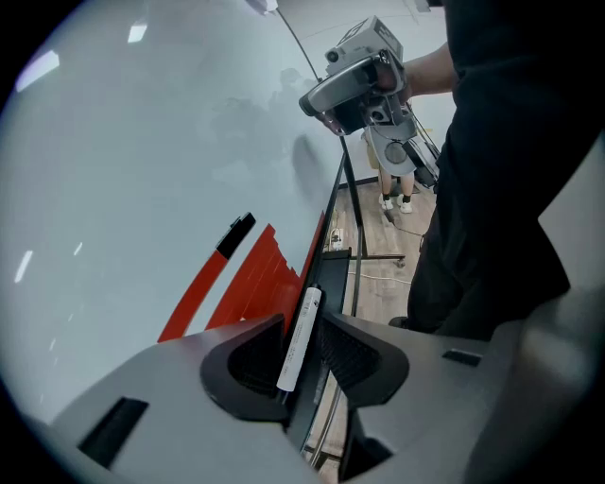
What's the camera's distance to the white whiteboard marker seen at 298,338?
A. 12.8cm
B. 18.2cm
A
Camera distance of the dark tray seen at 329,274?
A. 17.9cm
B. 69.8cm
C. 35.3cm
A
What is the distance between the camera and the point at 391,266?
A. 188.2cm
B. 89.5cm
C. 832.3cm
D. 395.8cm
B
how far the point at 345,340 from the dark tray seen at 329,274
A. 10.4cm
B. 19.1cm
A
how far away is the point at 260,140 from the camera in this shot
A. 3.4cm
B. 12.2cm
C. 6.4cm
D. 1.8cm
B
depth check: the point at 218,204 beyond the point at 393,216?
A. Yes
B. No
B
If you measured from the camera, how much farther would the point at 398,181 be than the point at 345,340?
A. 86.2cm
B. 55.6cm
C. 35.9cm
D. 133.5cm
D
